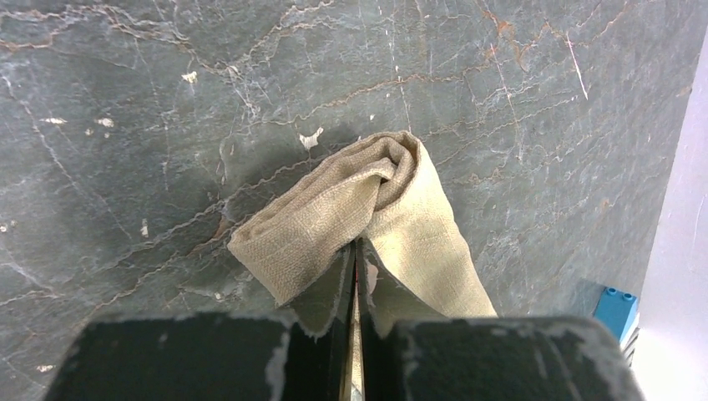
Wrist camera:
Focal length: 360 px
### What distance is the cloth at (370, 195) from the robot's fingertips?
About 28 mm

